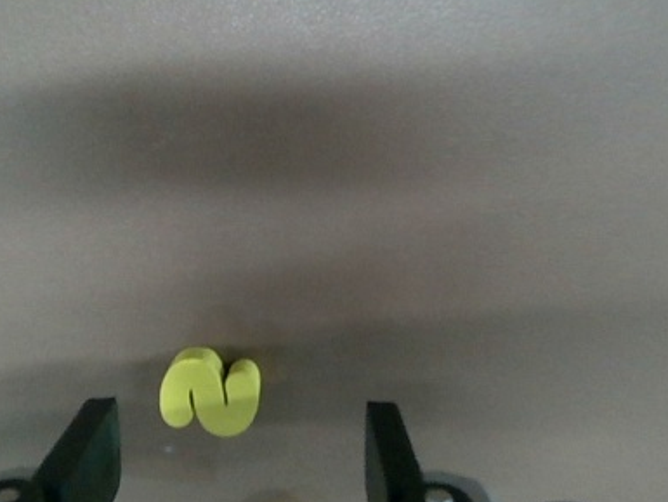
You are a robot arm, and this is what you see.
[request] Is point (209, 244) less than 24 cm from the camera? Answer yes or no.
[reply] yes
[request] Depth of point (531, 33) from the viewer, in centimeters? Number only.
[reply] 15.3
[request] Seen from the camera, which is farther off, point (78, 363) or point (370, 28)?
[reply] point (78, 363)
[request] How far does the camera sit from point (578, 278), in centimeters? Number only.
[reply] 17.2
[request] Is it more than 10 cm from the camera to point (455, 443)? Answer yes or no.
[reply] yes
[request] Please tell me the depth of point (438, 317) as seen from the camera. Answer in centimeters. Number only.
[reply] 17.4
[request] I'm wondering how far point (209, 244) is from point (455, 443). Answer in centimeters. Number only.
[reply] 8.4
